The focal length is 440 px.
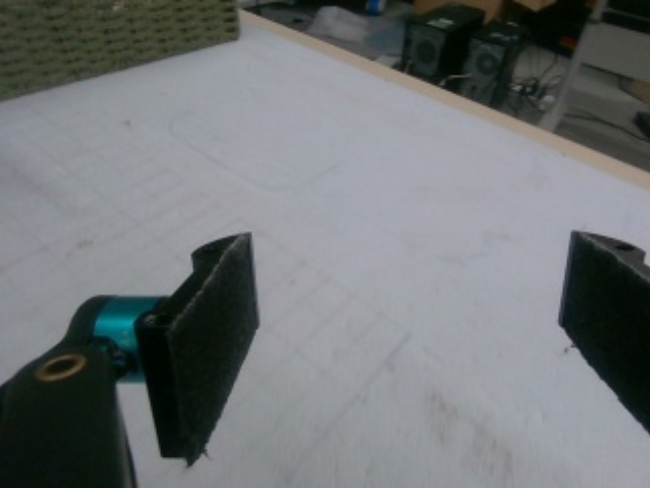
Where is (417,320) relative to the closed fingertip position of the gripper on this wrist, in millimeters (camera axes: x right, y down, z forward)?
(34, 36, 134)

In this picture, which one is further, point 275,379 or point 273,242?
point 273,242

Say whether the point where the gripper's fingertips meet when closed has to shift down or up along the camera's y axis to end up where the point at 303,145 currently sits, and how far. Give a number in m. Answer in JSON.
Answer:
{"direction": "up", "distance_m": 0.088}

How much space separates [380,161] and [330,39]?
7.575 ft

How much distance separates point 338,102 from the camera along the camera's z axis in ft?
1.41

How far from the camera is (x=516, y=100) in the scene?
6.450 feet

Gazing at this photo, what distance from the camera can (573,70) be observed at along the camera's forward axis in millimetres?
1599

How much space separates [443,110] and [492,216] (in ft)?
0.53

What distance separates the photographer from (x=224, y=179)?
0.33 metres

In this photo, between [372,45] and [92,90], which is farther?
[372,45]

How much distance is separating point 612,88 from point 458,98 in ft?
7.49

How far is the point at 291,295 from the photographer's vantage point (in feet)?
0.83

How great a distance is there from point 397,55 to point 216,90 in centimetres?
211.7

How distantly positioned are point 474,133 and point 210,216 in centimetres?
25.5

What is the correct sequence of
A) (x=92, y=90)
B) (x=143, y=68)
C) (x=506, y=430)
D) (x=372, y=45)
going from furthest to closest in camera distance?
1. (x=372, y=45)
2. (x=143, y=68)
3. (x=92, y=90)
4. (x=506, y=430)

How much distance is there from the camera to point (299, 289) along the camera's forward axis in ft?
0.84

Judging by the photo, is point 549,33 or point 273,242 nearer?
point 273,242

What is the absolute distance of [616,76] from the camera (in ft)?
7.54

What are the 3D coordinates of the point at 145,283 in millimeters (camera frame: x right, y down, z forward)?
(-100, 22, 256)

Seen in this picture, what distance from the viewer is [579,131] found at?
182.0cm

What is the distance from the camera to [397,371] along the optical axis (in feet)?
0.73

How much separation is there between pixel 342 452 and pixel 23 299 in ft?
0.60

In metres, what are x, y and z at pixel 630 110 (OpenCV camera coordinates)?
(1.477, -0.644, 2.001)

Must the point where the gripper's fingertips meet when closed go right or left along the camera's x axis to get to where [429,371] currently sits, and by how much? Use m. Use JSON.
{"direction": "right", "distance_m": 0.035}

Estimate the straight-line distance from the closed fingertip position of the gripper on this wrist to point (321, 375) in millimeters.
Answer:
123

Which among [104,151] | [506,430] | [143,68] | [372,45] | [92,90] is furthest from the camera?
[372,45]

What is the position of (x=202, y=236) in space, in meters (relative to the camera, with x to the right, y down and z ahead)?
(-0.077, -0.004, 0.286)
